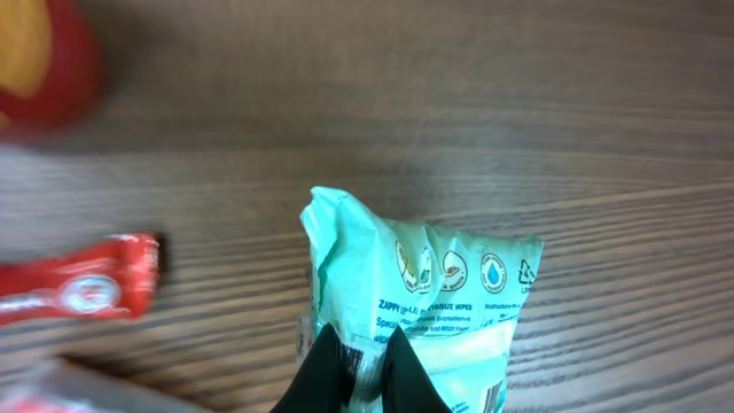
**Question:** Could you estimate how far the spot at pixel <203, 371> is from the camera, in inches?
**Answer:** Its depth is about 6.1 inches.

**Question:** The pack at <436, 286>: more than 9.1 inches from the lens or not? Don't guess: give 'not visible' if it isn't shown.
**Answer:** no

